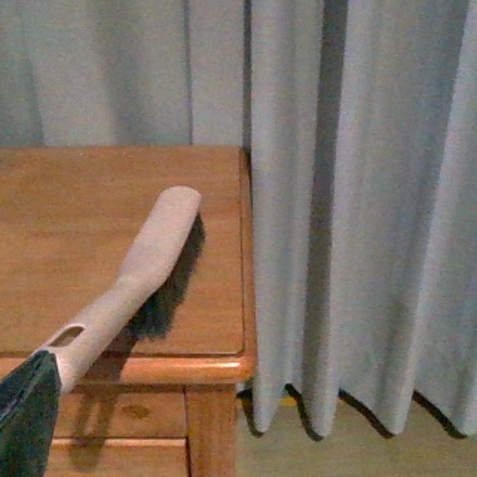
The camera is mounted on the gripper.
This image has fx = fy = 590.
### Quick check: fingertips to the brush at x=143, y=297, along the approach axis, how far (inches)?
9.6 inches or so.

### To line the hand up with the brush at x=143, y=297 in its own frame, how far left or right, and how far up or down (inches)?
Move 3.1 inches left and 6.2 inches down.

